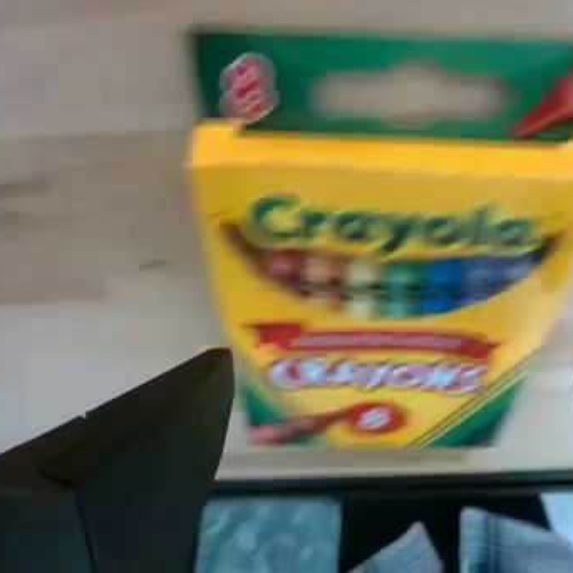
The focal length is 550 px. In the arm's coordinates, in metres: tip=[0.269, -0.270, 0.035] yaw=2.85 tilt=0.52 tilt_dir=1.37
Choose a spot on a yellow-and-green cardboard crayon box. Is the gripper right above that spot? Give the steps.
Yellow-and-green cardboard crayon box: at (401, 283)
Where the gripper would land: (403, 338)
Gap right in the picture ≈ -0.002 m
Gap up in the picture ≈ 0.016 m
Picture right, in the arm's axes = (cos(yaw), sin(yaw)) = (cos(2.85), sin(2.85)) = (-0.958, 0.287)
Picture up, in the arm's axes = (-sin(yaw), cos(yaw)) = (-0.287, -0.958)
Move = gap right * picture right + gap up * picture up = -0.002 * (-0.958, 0.287) + 0.016 * (-0.287, -0.958) = (-0.003, -0.016) m
Target = tip + move = (0.269, -0.270) + (-0.003, -0.016) = (0.266, -0.286) m
Distance to move = sqrt((-0.003)^2 + (-0.016)^2) = 0.016 m
Lined up (within 0.02 m)? 0.016 < 0.02, so yes
